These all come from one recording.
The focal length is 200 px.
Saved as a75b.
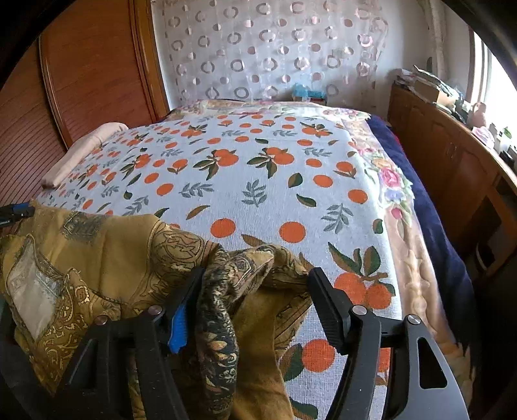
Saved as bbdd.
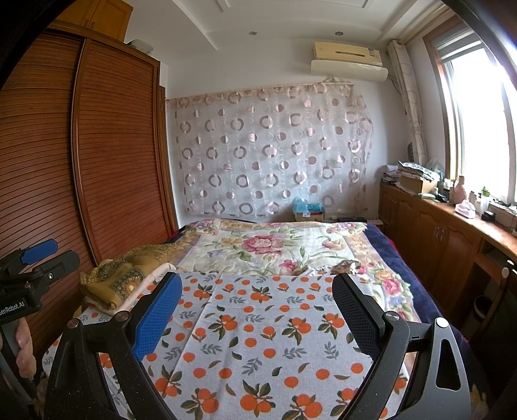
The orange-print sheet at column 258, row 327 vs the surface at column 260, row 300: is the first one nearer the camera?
Yes.
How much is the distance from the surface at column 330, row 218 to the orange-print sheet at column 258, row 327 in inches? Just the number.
71.9
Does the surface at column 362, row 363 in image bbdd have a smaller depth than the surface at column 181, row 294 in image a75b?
No.
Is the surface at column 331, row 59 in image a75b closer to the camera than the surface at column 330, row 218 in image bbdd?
Yes.
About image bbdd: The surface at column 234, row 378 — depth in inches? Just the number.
9.2
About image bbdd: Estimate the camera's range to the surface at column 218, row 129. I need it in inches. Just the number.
77.0
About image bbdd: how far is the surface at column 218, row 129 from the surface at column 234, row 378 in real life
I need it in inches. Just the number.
84.2
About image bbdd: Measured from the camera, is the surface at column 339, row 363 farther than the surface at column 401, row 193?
No.
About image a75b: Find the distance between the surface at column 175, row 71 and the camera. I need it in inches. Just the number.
61.8
